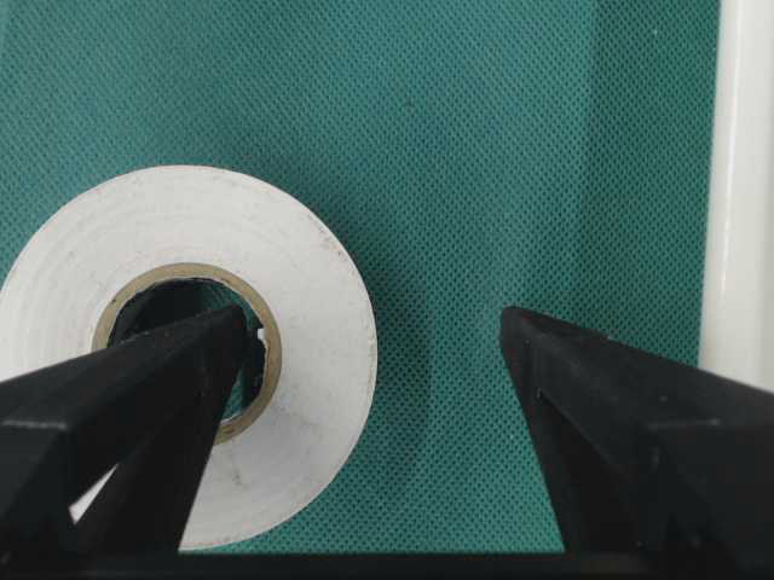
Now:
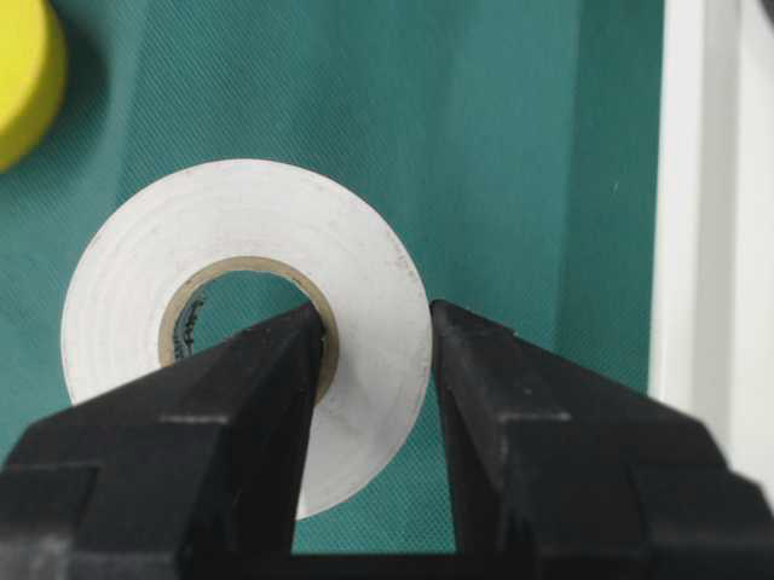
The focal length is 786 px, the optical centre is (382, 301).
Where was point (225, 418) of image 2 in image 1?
on the gripper
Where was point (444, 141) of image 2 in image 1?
out of view
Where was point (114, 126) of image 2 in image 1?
out of view
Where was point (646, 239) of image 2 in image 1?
[693, 100]
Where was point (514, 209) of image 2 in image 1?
[523, 63]
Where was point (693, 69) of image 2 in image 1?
out of view
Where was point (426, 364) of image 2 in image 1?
moved
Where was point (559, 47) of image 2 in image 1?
out of view
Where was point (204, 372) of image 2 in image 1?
on the gripper
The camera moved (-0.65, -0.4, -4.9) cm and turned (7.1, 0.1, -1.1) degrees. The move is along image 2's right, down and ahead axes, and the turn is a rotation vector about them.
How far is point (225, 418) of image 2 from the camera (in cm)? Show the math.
Same point in image 1: it moves with the camera, so can't triangulate
Depth ≈ 9.4 cm
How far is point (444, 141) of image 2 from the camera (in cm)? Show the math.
Same point in image 1: out of view, so can't triangulate
Depth ≈ 23.6 cm
